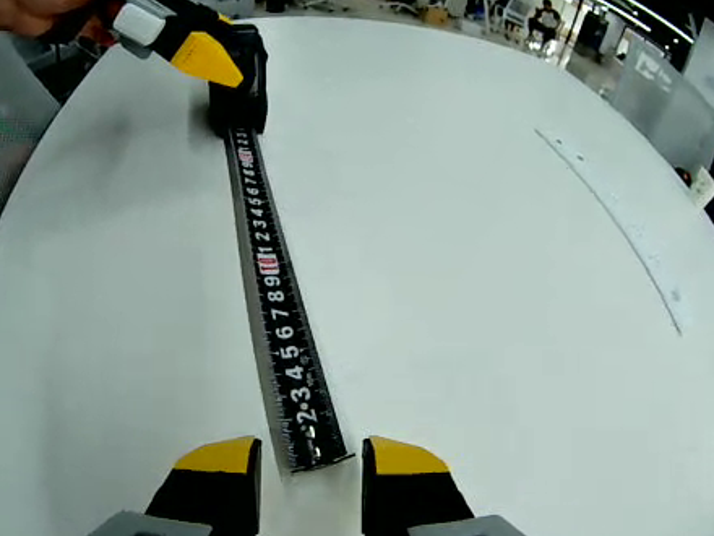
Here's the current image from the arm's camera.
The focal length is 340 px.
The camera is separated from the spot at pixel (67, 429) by 107 millimeters.
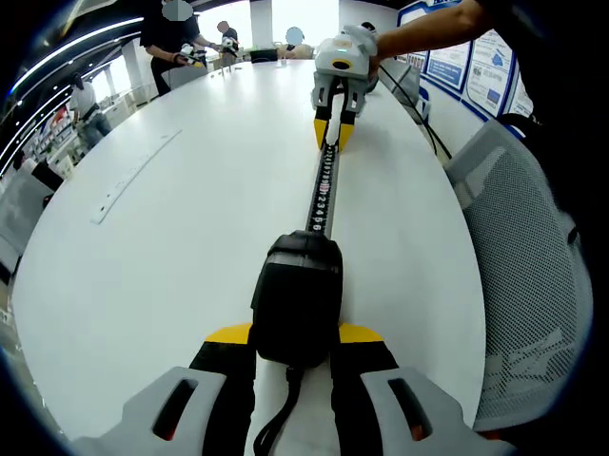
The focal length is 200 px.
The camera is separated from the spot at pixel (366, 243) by 210 millimeters.
